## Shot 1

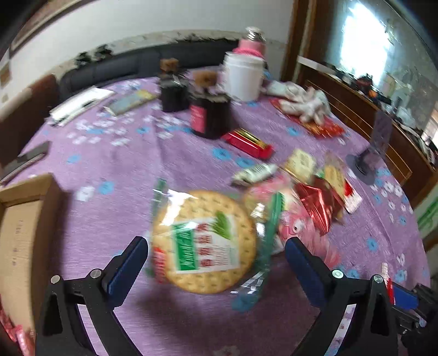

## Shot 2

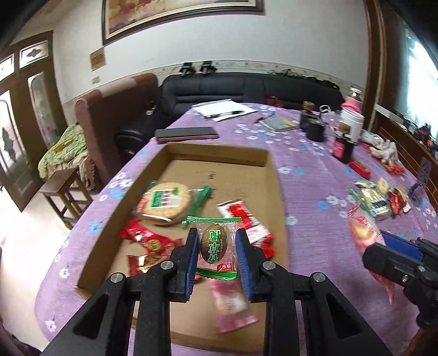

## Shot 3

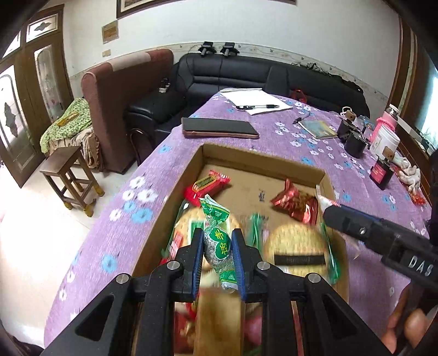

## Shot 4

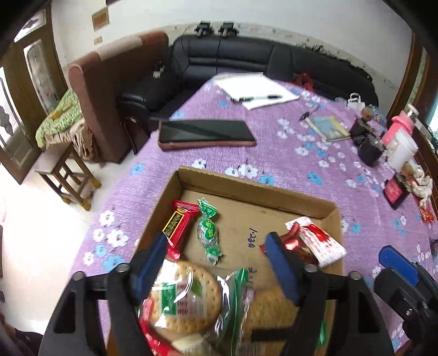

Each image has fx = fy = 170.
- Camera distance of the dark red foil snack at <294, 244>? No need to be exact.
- 152 millimetres
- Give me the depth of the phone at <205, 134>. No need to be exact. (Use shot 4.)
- 262 millimetres
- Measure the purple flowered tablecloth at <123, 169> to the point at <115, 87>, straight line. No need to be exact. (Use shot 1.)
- 409 millimetres
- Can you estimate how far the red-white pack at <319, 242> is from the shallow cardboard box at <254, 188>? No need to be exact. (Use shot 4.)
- 94 millimetres
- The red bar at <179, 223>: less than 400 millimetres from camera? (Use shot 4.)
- yes
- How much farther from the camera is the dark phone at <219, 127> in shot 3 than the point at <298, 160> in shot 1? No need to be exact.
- 136 millimetres
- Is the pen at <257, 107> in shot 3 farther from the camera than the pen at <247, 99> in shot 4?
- yes
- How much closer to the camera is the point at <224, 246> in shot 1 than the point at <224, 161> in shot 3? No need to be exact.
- 159 millimetres
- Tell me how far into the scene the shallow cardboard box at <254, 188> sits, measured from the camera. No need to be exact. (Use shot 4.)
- 183 millimetres
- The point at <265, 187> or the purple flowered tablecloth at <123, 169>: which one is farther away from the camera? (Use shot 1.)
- the purple flowered tablecloth at <123, 169>
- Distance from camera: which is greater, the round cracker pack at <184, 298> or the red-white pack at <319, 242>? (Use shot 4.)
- the red-white pack
